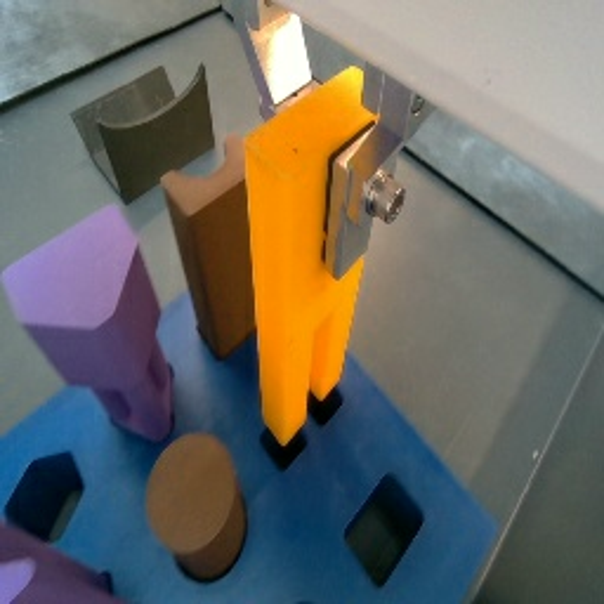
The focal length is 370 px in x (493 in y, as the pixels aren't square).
pixel [173, 355] depth (from camera)	26 cm
pixel [527, 307] depth (from camera)	34 cm
pixel [414, 470] depth	22 cm
camera-to-pixel [562, 357] distance	32 cm
pixel [404, 284] to pixel [79, 300] depth separation	20 cm
